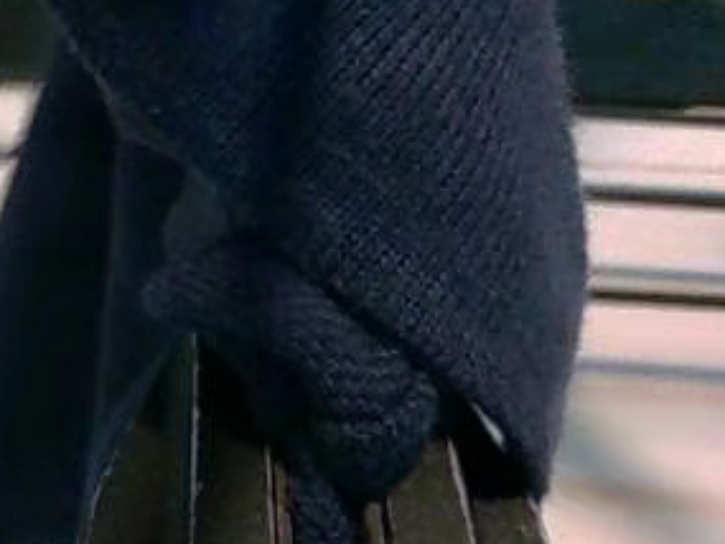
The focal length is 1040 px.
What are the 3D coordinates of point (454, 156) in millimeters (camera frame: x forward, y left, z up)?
(74, -6, 8)

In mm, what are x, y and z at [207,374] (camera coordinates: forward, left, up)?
(77, 12, -8)

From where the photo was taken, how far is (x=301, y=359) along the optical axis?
0.071 m

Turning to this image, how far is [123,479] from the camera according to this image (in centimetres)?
7.3

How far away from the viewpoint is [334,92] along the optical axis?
7.0 centimetres

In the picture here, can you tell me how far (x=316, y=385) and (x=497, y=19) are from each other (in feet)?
0.093

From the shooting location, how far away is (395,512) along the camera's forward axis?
7.3cm

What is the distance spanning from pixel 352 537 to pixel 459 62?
3.4cm

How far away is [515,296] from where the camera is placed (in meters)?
0.079

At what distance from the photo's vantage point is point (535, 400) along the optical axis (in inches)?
3.17

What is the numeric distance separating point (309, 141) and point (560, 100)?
0.073ft

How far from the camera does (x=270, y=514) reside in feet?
0.234

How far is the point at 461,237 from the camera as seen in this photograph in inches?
2.97

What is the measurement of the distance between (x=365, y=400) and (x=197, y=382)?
0.51 inches

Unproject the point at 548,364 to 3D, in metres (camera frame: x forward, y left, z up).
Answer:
(0.082, -0.014, -0.007)

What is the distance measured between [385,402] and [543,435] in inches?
0.57

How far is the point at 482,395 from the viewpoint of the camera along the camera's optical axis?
0.076 m
